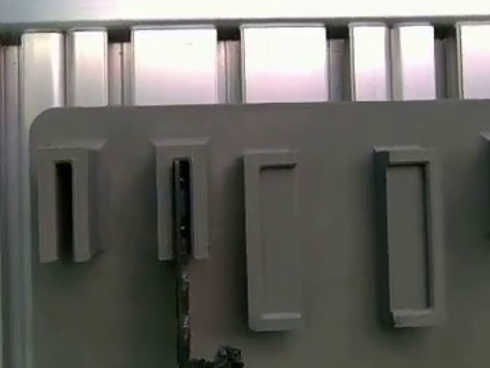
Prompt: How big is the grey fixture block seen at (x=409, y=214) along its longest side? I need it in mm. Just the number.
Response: 58

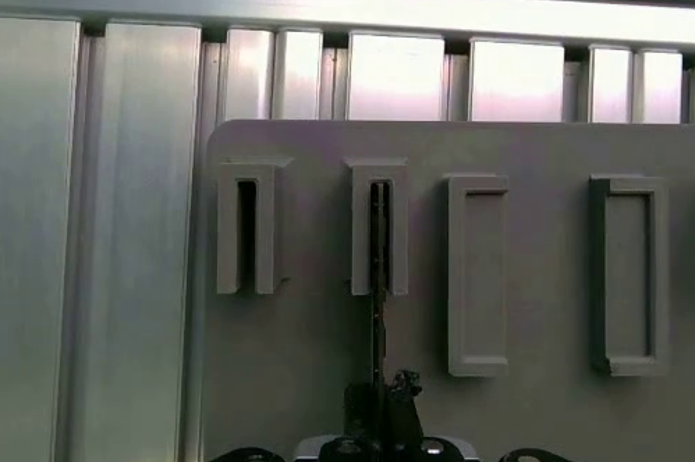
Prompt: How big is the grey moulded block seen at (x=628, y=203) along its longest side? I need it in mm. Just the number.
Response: 59

